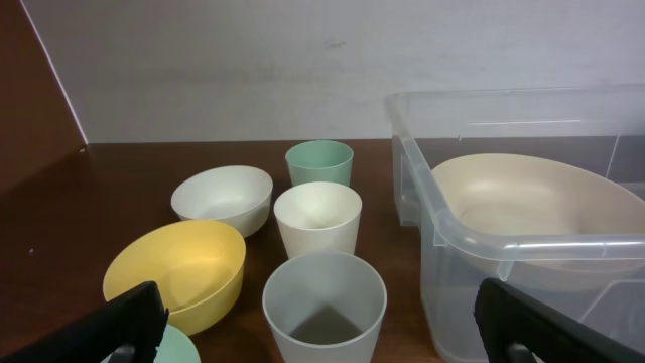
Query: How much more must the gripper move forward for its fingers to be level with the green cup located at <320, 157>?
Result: 31.2 cm
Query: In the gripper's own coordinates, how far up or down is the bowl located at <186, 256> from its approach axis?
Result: 14.9 cm down
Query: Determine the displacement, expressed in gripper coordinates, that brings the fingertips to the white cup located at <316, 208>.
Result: 0.7 cm left, then 9.7 cm down, then 21.5 cm forward
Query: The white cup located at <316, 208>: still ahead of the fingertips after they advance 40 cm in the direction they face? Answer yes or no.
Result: No
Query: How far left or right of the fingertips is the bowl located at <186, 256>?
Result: 14.4 cm left
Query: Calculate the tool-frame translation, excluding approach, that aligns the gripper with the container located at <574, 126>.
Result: 30.5 cm right, then 4.0 cm down
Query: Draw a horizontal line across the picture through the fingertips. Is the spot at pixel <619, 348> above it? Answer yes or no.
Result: No
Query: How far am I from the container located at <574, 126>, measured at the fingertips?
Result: 44.0 cm
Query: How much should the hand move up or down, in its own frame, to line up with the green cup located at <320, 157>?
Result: 8.1 cm down
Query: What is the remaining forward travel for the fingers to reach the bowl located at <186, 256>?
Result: 20.2 cm
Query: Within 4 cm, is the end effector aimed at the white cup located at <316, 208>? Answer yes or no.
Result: No
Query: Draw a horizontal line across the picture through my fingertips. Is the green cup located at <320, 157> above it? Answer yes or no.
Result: Yes
